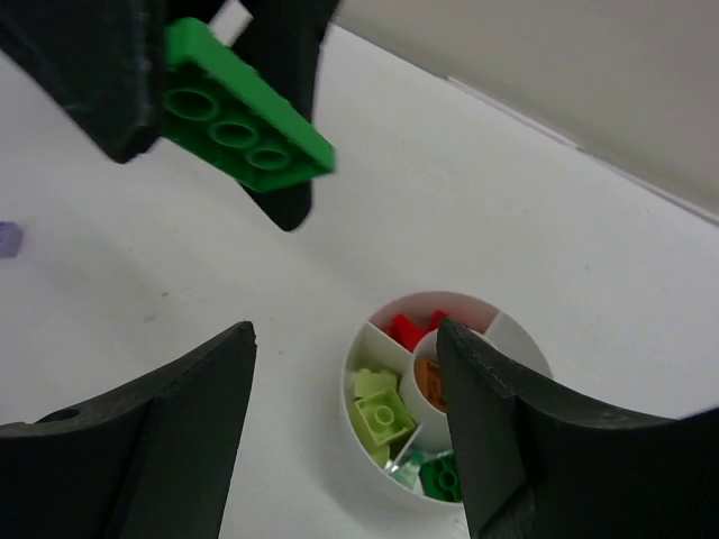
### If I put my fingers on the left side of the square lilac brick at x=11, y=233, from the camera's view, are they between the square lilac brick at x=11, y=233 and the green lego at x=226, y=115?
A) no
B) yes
A) no

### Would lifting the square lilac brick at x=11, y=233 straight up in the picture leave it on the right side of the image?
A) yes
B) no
B) no

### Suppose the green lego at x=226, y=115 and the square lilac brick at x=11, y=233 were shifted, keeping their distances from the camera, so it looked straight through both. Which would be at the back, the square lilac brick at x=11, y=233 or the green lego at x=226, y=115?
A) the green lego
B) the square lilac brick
B) the square lilac brick

